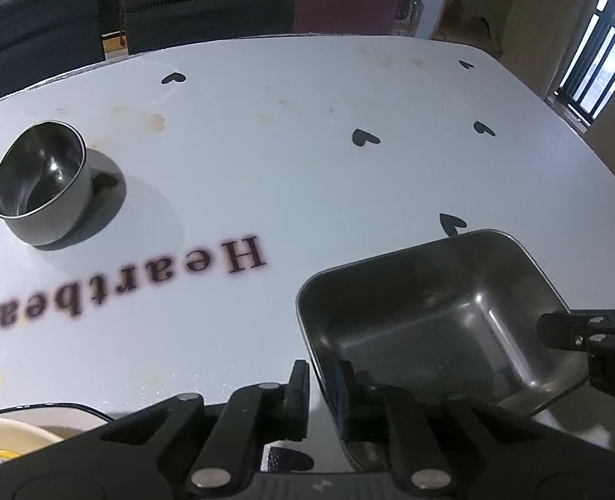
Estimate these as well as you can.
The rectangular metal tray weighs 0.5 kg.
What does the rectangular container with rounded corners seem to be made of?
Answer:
It seems to be made of shiny metal, probably stainless steel.
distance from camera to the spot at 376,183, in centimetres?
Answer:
29.1 centimeters
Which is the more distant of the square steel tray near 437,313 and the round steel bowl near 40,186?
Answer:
the round steel bowl
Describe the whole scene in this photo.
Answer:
A white table decorated with dark hearts and upside-down lettering holds a rectangular metal tray and a small round metal cup. Black gripper parts are in the foreground and at the right edge, and part of a pale dish shows at the lower left. Dark chair backs and a barred window or railing are visible beyond the table.
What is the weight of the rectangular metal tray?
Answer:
The rectangular metal tray weighs 0.5 kg.
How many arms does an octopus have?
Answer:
Eight arms
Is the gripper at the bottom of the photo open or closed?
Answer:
Open
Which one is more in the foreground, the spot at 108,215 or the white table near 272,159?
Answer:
the spot at 108,215
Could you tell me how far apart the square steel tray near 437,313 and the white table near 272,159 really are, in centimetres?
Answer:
17.4 centimeters
